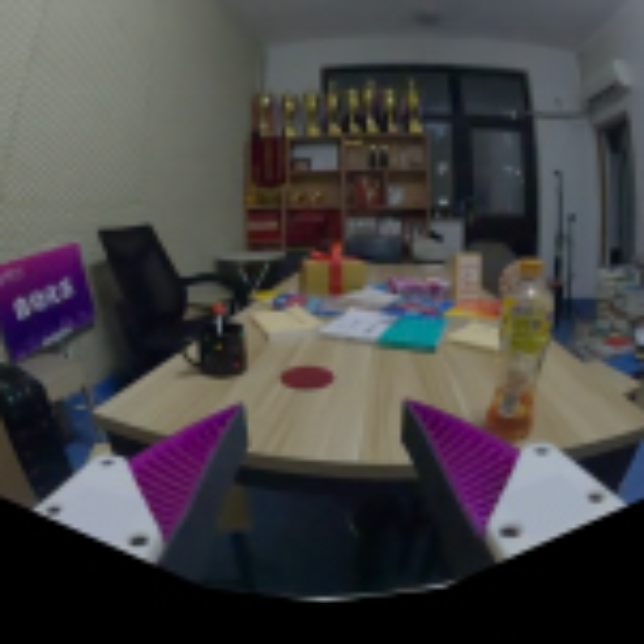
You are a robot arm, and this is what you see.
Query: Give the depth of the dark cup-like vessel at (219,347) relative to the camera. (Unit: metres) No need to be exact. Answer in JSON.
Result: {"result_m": 0.62}
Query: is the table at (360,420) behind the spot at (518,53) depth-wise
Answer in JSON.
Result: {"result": false}
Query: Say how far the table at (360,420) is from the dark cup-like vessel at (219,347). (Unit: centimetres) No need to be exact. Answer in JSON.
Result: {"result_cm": 27}
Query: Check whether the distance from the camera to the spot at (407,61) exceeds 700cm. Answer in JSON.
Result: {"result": false}
